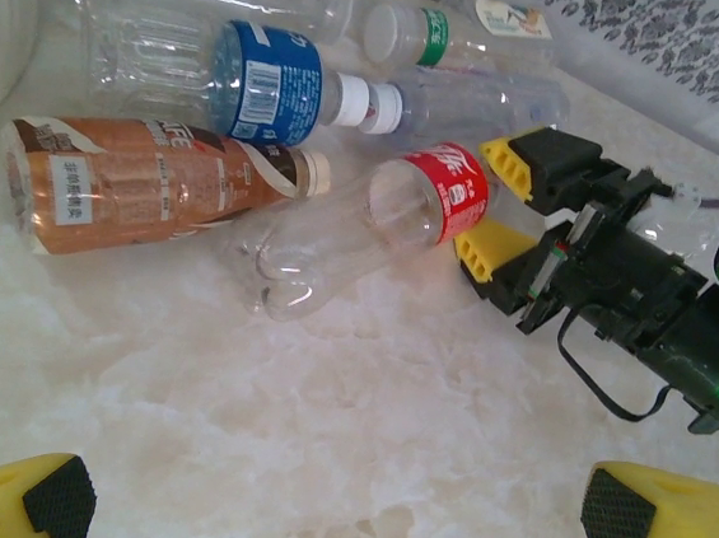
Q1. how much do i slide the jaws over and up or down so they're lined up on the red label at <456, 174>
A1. Right: 7.3 cm and up: 0.7 cm

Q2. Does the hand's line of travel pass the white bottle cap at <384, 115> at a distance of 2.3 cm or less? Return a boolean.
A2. False

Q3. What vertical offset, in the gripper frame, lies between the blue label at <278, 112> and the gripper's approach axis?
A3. Up: 4.5 cm

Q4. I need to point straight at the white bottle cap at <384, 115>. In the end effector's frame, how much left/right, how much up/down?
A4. Right: 3.0 cm and up: 3.8 cm

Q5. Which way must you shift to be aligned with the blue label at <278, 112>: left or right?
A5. Left

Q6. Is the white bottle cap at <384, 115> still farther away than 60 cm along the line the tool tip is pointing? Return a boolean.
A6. False

